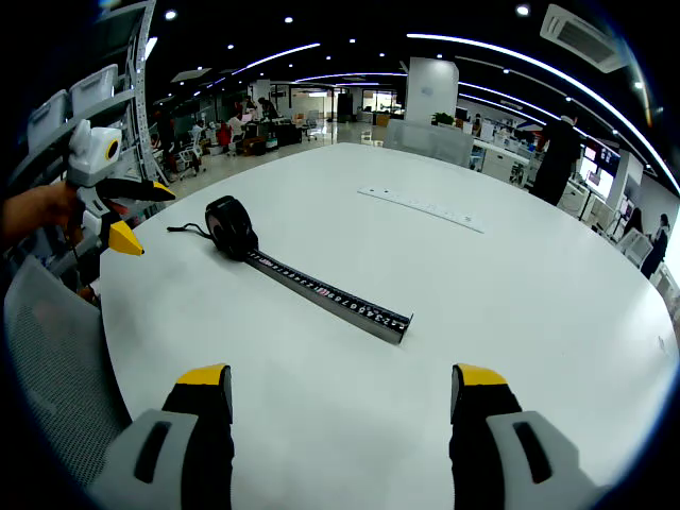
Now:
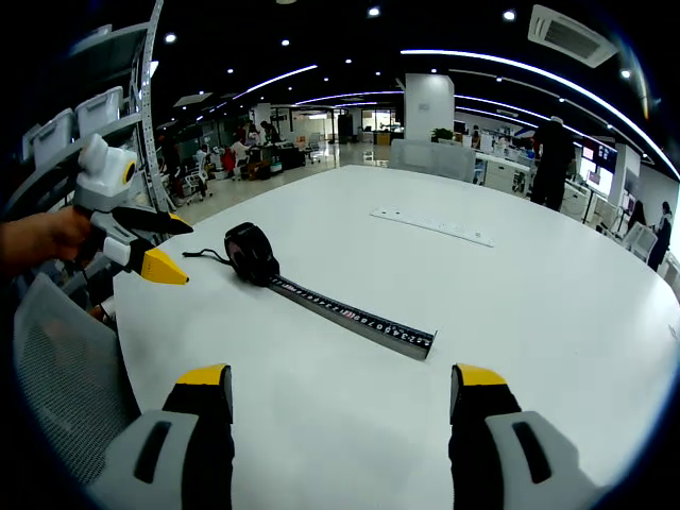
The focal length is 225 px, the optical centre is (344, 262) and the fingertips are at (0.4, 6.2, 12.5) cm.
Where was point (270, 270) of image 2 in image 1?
[249, 244]
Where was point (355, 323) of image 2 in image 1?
[330, 302]
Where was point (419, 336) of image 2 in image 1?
[394, 319]
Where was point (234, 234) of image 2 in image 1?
[213, 207]
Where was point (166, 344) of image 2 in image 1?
[146, 321]
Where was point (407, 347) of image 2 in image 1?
[382, 330]
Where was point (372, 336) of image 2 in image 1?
[347, 316]
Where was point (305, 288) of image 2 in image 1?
[282, 263]
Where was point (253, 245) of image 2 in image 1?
[231, 219]
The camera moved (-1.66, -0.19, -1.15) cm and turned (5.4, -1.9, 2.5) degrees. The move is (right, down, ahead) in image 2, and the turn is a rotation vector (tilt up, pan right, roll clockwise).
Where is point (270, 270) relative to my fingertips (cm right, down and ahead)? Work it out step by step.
In image 1: (249, 244)
Lens distortion: too large to triangulate
Depth ~ 32.0 cm
Right of the camera ~ -10.9 cm
Down from the camera ~ 1.1 cm
From the fingertips = (right, down, depth) - fingertips = (-10.9, 1.1, 32.0) - (0.4, 6.2, 12.5) = (-11.3, -5.1, 19.5) cm
Between the fingers? no
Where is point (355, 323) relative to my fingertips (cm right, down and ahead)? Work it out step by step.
In image 1: (330, 302)
Lens distortion: small
Without the rotation = (330, 302) rotated by (-5.4, 1.9, -2.5) degrees = (340, 325)
Parallax in x = 340 - 355 = -15 px
Pixels from centre = 340 - 344 = -4 px
Depth = (focal length * move right - pixels from centre * move ahead) / parallax = (225 * (-1.66) - (-4) * (-1.15)) / (-15) = (-373.5 - 4.6) / (-15) = -378.1 / (-15) = 25.2 cm
Right of the camera ~ 1.3 cm
Down from the camera ~ 7.0 cm
From the fingertips = (right, down, depth) - fingertips = (1.3, 7.0, 25.2) - (0.4, 6.2, 12.5) = (0.9, 0.8, 12.7) cm
Between the fingers? no
